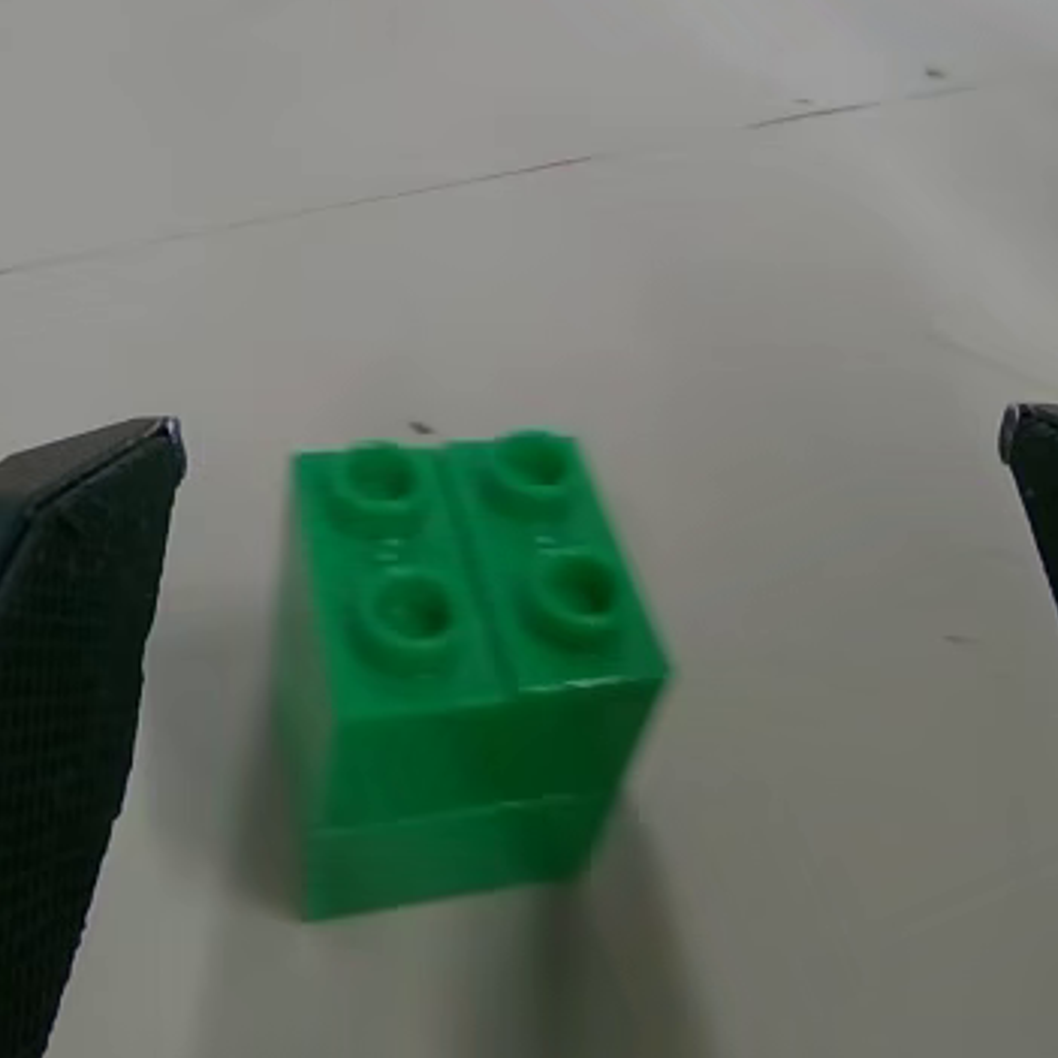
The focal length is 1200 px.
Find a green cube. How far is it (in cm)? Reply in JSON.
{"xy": [468, 658], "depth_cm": 11.5}
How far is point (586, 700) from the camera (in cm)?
11.5
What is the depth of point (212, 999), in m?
0.124
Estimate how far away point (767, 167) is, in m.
0.279
